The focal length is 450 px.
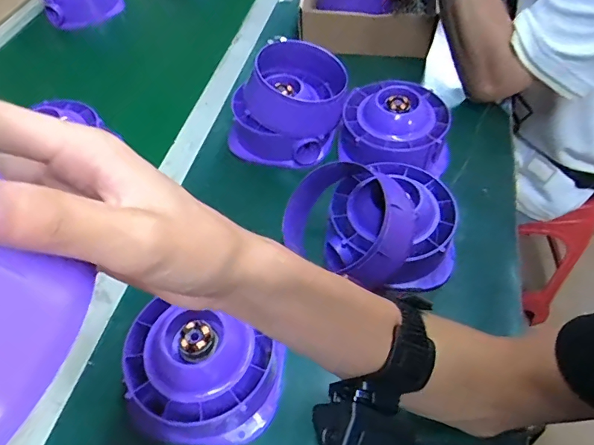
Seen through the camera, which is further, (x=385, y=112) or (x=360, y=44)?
(x=360, y=44)

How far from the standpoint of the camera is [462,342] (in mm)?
310

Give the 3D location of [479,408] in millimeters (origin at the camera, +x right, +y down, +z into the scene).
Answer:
(130, 133, 318)

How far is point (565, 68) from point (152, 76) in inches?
32.14

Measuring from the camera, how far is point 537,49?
0.509 m

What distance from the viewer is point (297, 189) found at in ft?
1.487

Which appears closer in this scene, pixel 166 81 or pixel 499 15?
pixel 499 15

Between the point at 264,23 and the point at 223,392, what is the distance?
611 millimetres

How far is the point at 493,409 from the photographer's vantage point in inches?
12.44

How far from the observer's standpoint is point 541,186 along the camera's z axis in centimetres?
76.2

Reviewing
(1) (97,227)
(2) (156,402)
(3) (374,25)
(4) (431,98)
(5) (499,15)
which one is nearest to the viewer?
(1) (97,227)

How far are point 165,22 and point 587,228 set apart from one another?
0.972 m

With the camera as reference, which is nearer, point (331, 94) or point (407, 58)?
point (331, 94)

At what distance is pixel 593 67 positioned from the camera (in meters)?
0.508

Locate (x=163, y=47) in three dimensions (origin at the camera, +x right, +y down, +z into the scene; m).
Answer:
(-0.292, -0.383, 0.978)

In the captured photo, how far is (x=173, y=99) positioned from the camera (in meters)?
1.047

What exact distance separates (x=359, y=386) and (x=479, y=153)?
0.373m

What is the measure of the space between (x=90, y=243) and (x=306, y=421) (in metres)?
0.300

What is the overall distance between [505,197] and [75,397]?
1.657 feet

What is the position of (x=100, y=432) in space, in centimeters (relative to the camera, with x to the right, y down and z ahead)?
(-17.0, 18.2, 38.6)

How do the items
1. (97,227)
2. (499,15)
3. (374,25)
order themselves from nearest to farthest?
(97,227) < (499,15) < (374,25)

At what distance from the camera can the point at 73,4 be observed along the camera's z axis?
2.611 ft

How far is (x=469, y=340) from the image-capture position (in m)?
0.314
